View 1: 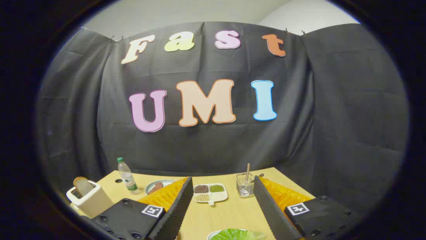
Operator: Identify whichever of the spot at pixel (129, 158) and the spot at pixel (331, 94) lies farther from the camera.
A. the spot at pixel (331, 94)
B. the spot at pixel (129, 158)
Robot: B.
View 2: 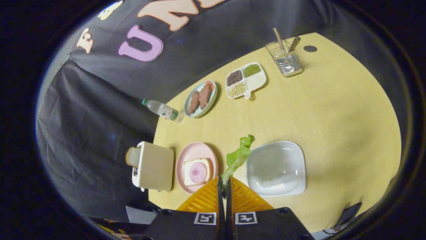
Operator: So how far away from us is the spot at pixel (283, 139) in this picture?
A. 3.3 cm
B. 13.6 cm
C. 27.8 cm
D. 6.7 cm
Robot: C.
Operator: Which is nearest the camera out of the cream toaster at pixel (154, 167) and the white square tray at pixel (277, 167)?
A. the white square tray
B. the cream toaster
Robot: A.
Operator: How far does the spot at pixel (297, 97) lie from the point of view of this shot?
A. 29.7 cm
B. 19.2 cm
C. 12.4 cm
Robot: A.
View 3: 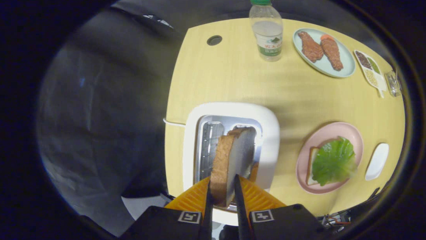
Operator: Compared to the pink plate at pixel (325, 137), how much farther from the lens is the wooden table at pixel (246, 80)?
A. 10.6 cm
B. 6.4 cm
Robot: A.
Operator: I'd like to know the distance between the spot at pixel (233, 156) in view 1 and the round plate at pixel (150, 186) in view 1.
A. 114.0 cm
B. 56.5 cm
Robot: B.
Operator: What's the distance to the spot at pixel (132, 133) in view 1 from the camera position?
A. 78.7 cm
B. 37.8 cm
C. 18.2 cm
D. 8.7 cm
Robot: A.
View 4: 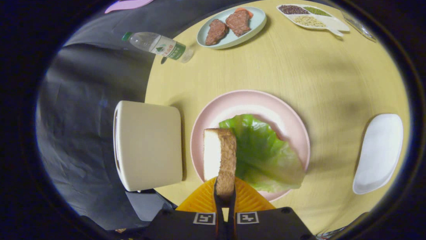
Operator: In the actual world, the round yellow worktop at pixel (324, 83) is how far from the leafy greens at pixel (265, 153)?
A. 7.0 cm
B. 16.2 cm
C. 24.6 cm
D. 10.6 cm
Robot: B.
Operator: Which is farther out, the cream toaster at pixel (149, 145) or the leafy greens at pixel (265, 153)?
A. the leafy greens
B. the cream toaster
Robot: B.
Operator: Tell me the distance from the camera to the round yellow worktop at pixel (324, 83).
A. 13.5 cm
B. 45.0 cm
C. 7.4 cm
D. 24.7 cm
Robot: A.
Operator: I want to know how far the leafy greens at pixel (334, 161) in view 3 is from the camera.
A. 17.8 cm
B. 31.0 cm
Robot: A.
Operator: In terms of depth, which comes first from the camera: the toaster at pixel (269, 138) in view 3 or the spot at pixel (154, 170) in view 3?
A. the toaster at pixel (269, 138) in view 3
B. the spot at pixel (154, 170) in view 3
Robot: A.
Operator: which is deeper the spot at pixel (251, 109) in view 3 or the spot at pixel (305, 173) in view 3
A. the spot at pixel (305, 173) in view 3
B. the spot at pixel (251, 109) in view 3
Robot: A.
